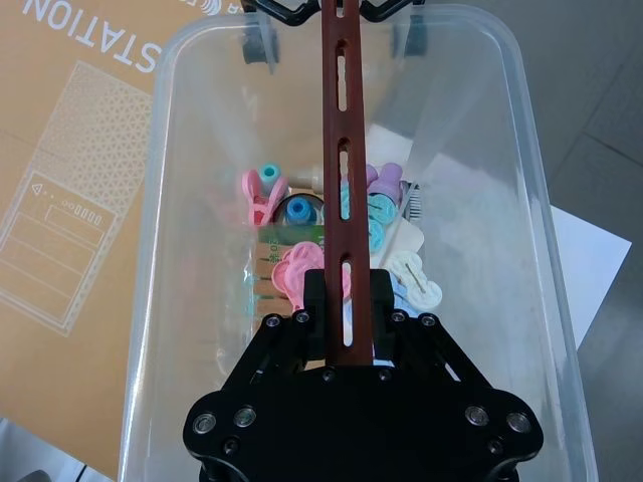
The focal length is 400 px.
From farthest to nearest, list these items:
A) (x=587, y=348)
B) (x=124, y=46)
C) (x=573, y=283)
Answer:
(x=587, y=348), (x=124, y=46), (x=573, y=283)

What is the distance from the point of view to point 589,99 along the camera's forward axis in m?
0.52

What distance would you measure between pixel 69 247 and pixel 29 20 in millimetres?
302

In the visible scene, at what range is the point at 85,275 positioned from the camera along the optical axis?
50.0cm

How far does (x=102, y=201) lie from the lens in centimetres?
49.9

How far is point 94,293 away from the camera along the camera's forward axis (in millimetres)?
499

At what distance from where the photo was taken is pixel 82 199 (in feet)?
1.64

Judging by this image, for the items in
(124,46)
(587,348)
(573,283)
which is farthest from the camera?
(587,348)

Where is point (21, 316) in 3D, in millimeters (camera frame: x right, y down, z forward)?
(-387, 97, 507)

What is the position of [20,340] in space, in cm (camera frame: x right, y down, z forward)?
(-38.8, 12.9, 50.6)

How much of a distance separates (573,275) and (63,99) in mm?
645

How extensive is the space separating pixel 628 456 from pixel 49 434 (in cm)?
99.5

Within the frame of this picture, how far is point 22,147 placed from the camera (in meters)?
0.51

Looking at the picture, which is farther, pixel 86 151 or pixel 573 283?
pixel 86 151

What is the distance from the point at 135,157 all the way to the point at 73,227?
12.1cm

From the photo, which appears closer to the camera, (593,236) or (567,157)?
(593,236)

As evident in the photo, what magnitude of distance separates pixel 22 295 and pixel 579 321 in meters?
0.67

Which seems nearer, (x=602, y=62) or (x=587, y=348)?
(x=602, y=62)

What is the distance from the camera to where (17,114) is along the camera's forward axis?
0.51m

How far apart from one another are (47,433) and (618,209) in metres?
0.80

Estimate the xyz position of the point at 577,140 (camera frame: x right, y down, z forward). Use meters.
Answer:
(0.343, -0.135, 0.519)

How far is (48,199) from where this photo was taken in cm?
50.5

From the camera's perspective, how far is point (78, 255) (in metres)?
0.50
